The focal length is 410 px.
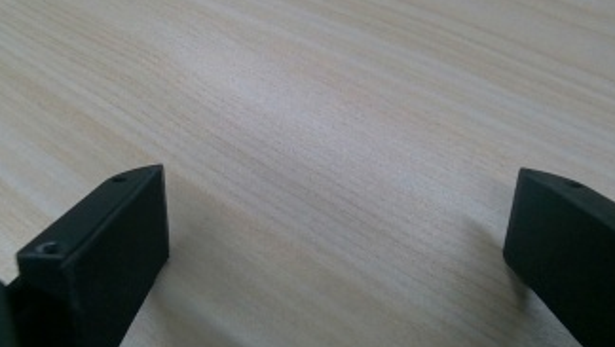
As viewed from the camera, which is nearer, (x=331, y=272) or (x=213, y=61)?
(x=331, y=272)

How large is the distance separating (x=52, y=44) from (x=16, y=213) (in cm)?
5.9

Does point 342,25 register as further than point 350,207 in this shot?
Yes

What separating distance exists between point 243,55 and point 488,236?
8.7 cm

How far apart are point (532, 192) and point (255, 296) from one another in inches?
2.48

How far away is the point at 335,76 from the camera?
126mm

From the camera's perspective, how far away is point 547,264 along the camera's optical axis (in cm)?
7.8

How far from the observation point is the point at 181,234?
0.339ft

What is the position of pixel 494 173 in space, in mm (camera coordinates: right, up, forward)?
(51, 0, 113)

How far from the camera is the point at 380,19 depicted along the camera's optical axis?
0.14 m

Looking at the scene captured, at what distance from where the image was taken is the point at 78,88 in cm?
12.2

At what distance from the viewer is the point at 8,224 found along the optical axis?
0.336 ft

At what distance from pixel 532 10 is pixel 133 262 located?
14.7 centimetres

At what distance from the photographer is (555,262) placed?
76mm

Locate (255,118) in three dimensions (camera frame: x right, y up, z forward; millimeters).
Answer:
(-15, 16, 119)

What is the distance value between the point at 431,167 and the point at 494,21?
0.06 m

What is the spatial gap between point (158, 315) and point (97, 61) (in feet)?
0.27

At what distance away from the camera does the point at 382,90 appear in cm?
12.4

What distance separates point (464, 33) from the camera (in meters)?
0.14

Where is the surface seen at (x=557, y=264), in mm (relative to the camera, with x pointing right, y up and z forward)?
(44, -16, 75)
